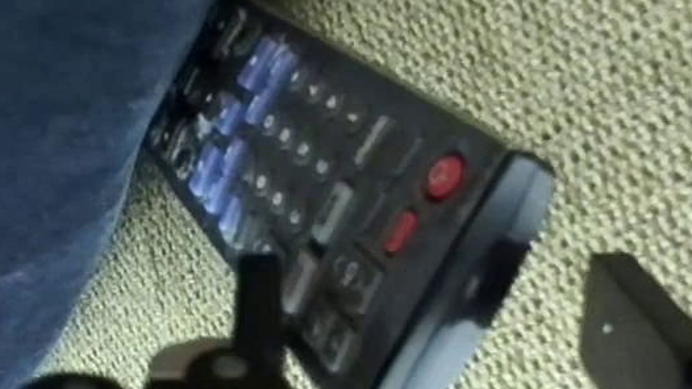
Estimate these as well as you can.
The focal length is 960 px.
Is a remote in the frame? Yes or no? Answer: Yes.
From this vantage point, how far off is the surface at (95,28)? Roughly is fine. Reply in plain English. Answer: Maybe 19 cm.
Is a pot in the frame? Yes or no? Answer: No.
